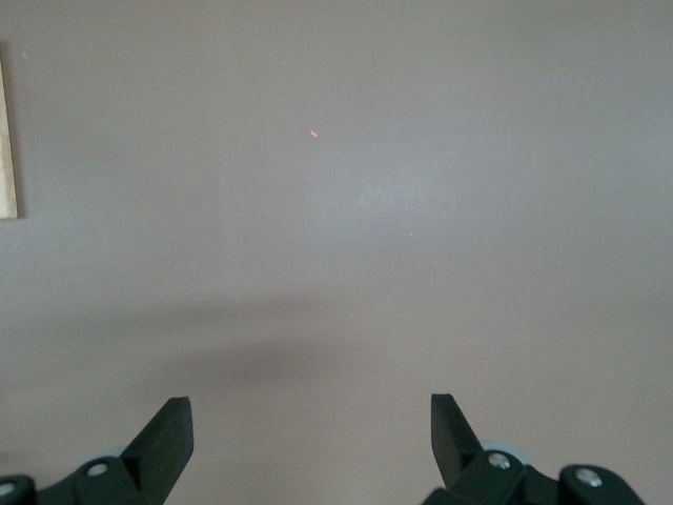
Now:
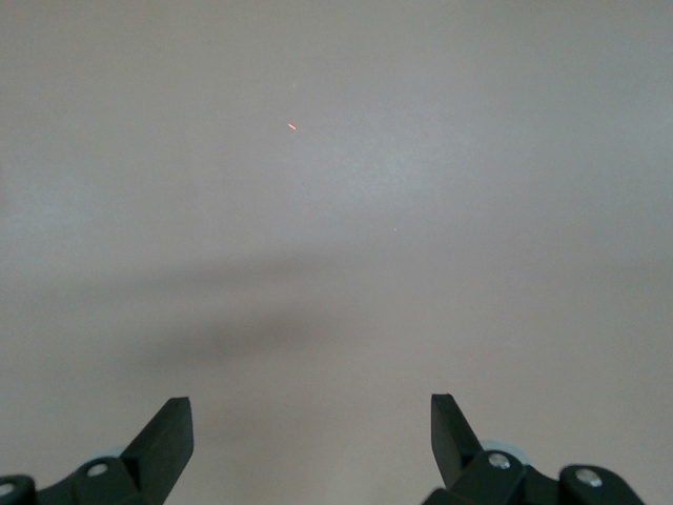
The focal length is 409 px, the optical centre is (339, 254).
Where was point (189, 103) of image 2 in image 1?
[216, 110]
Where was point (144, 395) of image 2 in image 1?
[158, 394]
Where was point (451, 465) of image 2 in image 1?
on the gripper
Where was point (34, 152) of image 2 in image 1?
[66, 152]
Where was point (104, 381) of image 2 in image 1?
[119, 379]
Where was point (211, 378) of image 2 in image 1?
[225, 378]
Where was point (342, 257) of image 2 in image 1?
[358, 260]
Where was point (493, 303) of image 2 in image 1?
[507, 310]
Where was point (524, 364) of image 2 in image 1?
[538, 373]
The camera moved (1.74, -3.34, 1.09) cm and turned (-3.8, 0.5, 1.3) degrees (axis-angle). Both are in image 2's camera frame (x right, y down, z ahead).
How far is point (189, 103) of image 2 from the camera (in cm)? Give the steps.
In image 1: (216, 110)
Lens distortion: small
Without the rotation = (216, 110) rotated by (3.8, -0.5, -1.3) degrees = (205, 81)
Shift in y = 81 - 103 = -22 px
Pixels from centre = 81 - 254 = -173 px
Depth = (focal length * move down - pixels from centre * move ahead) / shift = (409 * (-3.34) - (-173) * 1.09) / (-22) = (-1366.06 - (-188.57)) / (-22) = -1177.49 / (-22) = 53.5 cm
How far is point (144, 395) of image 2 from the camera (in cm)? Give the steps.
In image 1: (158, 394)
Lens distortion: small
Without the rotation = (158, 394) rotated by (3.8, -0.5, -1.3) degrees = (160, 369)
Shift in y = 369 - 395 = -26 px
Pixels from centre = 369 - 254 = 115 px
Depth = (focal length * move down - pixels from centre * move ahead) / shift = (409 * (-3.34) - 115 * 1.09) / (-26) = (-1366.06 - 125.35) / (-26) = -1491.41 / (-26) = 57.4 cm
